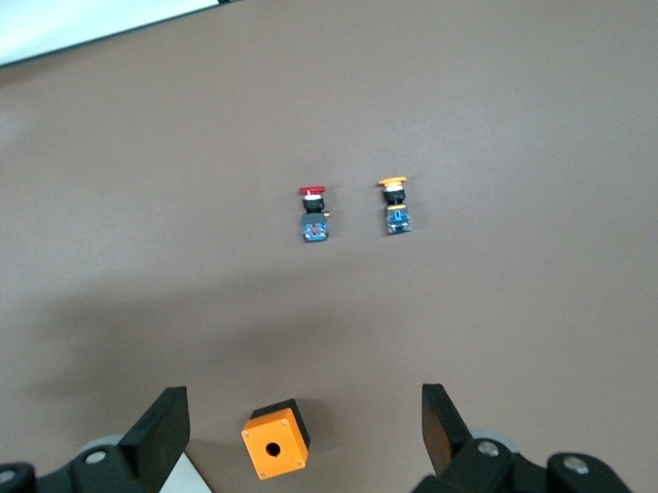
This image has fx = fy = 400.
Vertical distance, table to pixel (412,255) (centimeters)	0.0
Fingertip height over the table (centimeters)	43.2
